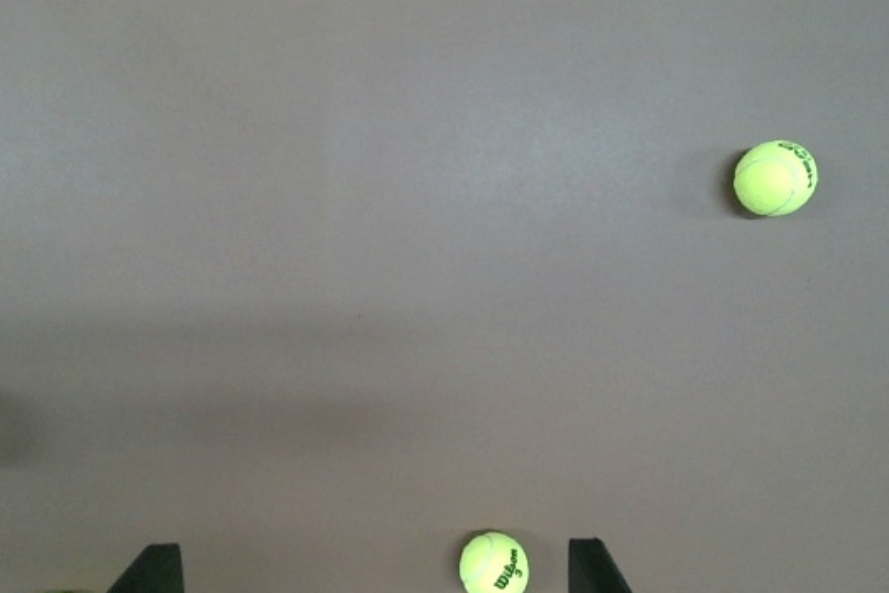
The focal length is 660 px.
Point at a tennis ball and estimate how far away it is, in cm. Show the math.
Pixel: (492, 558)
Edge pixels: (460, 569), (528, 569)
Apparent size = 528 - 460 = 68 px
Actual size ≈ 6.5 cm
Distance = focal length × actual size / apparent size = 660 × 6.5 / 68 = 63.1 cm
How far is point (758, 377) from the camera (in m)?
0.647
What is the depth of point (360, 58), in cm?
61.7
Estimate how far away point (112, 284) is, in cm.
65.4
